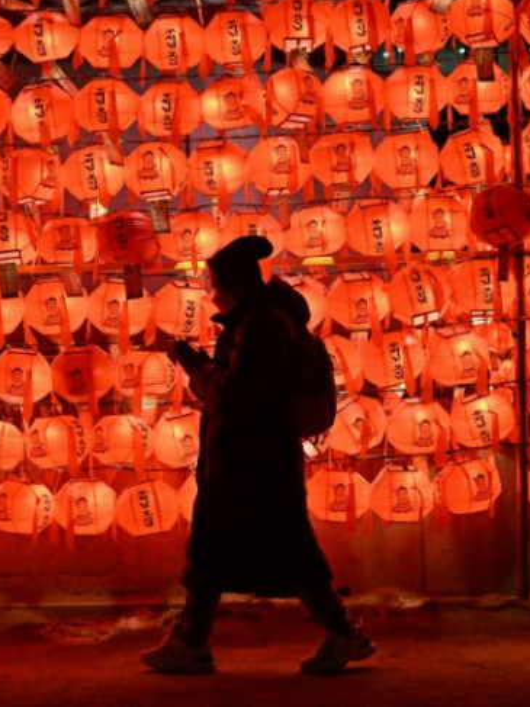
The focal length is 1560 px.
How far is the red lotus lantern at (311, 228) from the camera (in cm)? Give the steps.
Opposite edges: (283, 232), (346, 232)
Physical span ≈ 35.8 cm
Span in the image = 346 - 283 = 63 px
Depth = focal length × physical span / span in the image = 1560 × 35.8 / 63 = 886.5 cm
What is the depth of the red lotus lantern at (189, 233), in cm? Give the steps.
Opposite edges: (157, 236), (220, 236)
Physical span ≈ 35.7 cm
Span in the image = 220 - 157 = 63 px
Depth = focal length × physical span / span in the image = 1560 × 35.7 / 63 = 884.0 cm
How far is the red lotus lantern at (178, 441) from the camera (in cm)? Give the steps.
Opposite edges: (184, 407), (184, 469)
Physical span ≈ 34.7 cm
Span in the image = 469 - 407 = 62 px
Depth = focal length × physical span / span in the image = 1560 × 34.7 / 62 = 873.1 cm
